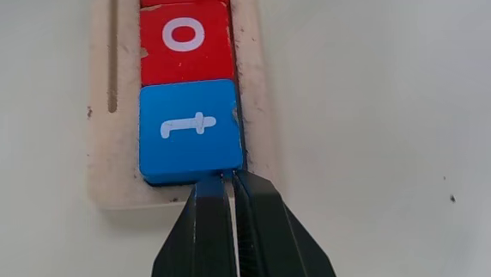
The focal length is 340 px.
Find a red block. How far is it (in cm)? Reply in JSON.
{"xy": [184, 37], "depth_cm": 11.5}
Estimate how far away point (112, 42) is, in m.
0.122
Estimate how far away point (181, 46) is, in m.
0.113
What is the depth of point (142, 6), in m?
0.121
